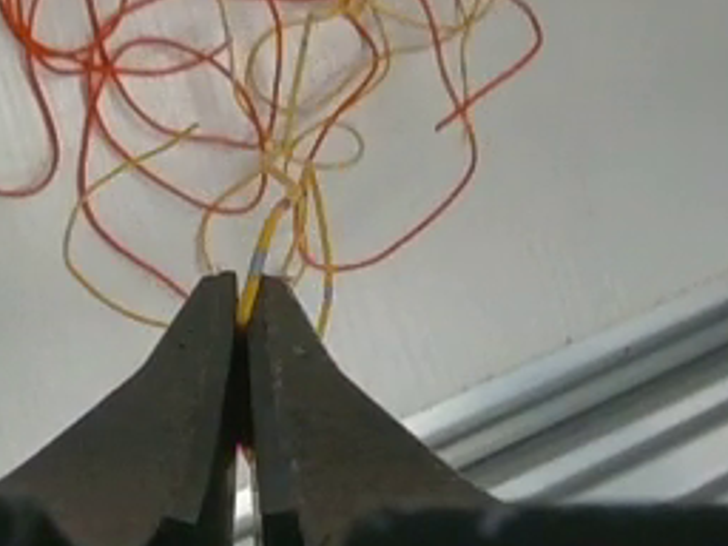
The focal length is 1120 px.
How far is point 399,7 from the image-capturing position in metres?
0.408

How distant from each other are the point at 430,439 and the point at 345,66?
0.146m

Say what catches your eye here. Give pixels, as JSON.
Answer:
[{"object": "cables", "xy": [305, 9]}]

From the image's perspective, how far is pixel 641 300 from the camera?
18.44 inches

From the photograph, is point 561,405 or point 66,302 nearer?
point 66,302

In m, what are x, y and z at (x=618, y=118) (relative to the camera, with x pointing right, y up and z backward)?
(0.099, 0.061, -0.454)

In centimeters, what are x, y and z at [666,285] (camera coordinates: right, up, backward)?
(12.1, -0.6, -47.3)

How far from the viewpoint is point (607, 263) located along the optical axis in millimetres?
459

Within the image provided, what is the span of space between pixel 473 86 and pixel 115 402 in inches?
13.61

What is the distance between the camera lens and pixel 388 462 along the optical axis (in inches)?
3.35

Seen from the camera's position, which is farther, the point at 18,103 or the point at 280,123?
the point at 280,123

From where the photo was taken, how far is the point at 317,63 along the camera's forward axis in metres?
0.397

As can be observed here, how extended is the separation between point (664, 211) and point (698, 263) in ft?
0.092

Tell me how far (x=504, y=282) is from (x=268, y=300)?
316 mm

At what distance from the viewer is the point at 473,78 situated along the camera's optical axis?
0.424 meters

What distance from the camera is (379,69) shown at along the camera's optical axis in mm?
408

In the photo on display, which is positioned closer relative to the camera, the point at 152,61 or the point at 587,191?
the point at 152,61

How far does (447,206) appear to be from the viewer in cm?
42.6
